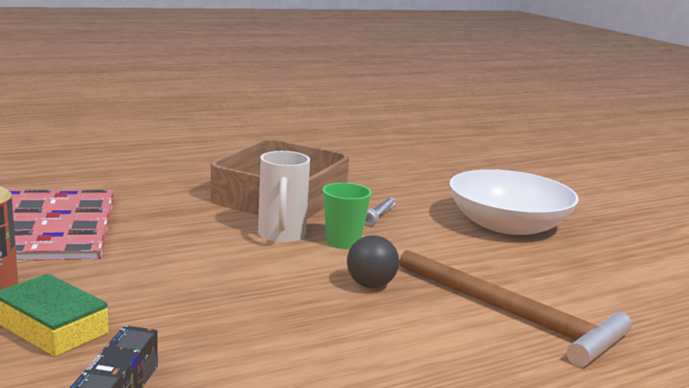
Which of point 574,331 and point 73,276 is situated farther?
point 73,276

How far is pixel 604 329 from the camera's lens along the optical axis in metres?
0.900

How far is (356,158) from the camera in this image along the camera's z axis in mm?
1545

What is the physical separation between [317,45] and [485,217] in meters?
1.734

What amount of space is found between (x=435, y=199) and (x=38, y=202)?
2.067 ft

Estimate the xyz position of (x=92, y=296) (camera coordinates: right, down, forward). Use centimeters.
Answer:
(-27.3, 11.1, 86.8)

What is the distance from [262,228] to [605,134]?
3.410 feet

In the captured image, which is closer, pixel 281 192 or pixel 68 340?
pixel 68 340

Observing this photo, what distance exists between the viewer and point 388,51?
2763 millimetres

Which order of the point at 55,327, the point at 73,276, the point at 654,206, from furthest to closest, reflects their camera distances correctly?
the point at 654,206 → the point at 73,276 → the point at 55,327

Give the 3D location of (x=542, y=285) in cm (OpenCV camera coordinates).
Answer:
(26.2, 12.1, 106.2)

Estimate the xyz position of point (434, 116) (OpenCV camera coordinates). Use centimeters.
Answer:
(21.4, -18.5, 191.5)

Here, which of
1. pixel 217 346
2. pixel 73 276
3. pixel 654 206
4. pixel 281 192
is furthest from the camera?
pixel 654 206

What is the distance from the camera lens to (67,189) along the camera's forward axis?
1240 millimetres

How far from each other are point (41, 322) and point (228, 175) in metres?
0.465

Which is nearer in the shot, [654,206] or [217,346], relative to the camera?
[217,346]

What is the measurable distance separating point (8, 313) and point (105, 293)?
12.7 centimetres

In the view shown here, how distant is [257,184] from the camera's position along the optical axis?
1215 mm

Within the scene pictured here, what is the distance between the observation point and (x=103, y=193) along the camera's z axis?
123.5 cm

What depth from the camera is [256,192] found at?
1.220m

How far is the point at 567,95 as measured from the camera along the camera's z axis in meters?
2.259

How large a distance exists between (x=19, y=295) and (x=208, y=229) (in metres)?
0.346

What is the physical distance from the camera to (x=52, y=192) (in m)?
1.226
